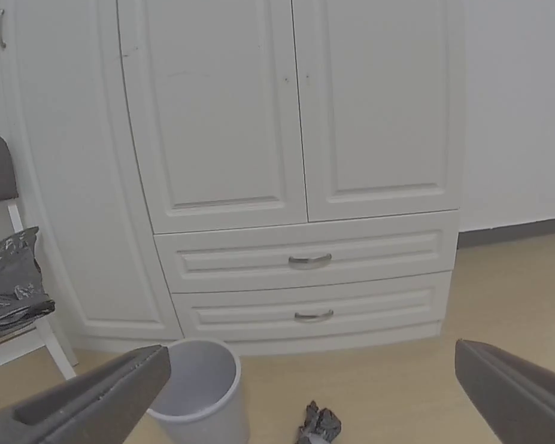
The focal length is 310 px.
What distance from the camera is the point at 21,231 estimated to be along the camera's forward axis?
745mm

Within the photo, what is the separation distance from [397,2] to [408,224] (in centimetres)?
52.9

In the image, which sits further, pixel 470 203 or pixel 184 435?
pixel 470 203

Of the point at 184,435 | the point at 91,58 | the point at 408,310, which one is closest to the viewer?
the point at 184,435

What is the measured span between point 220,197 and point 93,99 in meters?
0.40

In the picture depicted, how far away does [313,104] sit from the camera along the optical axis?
2.114ft

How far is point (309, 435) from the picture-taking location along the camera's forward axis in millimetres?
614

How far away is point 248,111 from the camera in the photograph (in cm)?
65.7

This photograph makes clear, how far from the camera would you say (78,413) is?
53mm

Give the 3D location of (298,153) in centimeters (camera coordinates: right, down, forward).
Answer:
(4.7, -15.4, 68.9)

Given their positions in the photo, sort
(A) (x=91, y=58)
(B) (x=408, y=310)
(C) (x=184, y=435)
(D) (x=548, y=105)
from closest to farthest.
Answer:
(C) (x=184, y=435), (A) (x=91, y=58), (B) (x=408, y=310), (D) (x=548, y=105)

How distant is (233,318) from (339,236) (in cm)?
38.8

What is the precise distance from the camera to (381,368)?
837 mm

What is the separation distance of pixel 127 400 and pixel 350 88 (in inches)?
26.65

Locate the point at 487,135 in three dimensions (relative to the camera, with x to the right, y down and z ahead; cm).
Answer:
(90.4, -36.3, 113.0)

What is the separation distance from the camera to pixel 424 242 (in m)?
0.76

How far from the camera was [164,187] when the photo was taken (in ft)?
2.41

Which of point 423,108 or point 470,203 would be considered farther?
point 470,203

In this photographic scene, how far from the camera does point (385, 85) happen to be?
61.7 cm

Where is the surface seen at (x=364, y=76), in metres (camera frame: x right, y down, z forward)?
(0.188, -0.316, 0.613)

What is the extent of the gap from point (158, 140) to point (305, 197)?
0.37m

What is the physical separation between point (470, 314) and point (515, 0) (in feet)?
4.24
